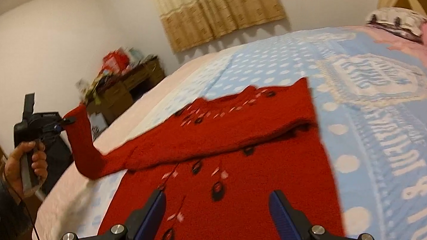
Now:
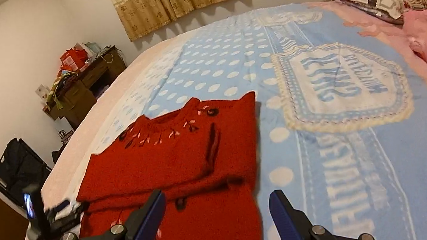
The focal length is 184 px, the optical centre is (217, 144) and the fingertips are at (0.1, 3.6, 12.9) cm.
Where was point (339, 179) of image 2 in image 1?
[384, 129]
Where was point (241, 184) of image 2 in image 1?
[307, 130]
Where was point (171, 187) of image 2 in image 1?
[234, 142]
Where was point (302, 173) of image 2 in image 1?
[353, 127]
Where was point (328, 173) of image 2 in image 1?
[373, 127]
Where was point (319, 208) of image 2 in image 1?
[372, 145]
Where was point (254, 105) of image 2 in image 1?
[307, 88]
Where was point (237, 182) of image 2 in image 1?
[303, 128]
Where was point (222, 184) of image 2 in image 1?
[290, 130]
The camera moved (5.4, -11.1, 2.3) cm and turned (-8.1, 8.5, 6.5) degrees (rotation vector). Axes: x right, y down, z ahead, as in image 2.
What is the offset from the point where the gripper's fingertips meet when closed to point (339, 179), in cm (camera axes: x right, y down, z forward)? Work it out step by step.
Match in image 1: (384, 129)
Lens distortion: too large to triangulate
Depth ≈ 17.7 cm
Right of the camera ≈ 14.3 cm
Down from the camera ≈ 4.0 cm
Offset = (right, down, depth) - fingertips = (14.3, 4.0, 17.7) - (0.1, 3.6, 12.9) = (14.2, 0.4, 4.8) cm
Would closing now pinch that exact spot? no
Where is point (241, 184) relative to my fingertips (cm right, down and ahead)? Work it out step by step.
Match in image 1: (307, 130)
Lens distortion: small
Corrected for the turn = (307, 130) rotated by (8.1, -8.5, -6.5) degrees = (273, 97)
Shift in y = 97 - 184 = -87 px
Pixels from centre = 97 - 144 = -47 px
Depth = (focal length * move down - pixels from centre * move ahead) / shift = (184 * (-11.1) - (-47) * 2.3) / (-87) = (-2042.4 - (-108.1)) / (-87) = -1934.3 / (-87) = 22.2 cm
Right of the camera = (x - centre x) * depth / focal length = (241 - 217) * 22.2 / 184 = 2.9 cm
Down from the camera = (y - centre y) * depth / focal length = (184 - 144) * 22.2 / 184 = 4.8 cm
Offset = (right, down, depth) - fingertips = (2.9, 4.8, 22.2) - (0.1, 3.6, 12.9) = (2.8, 1.2, 9.3) cm
Would closing now pinch that exact spot? no
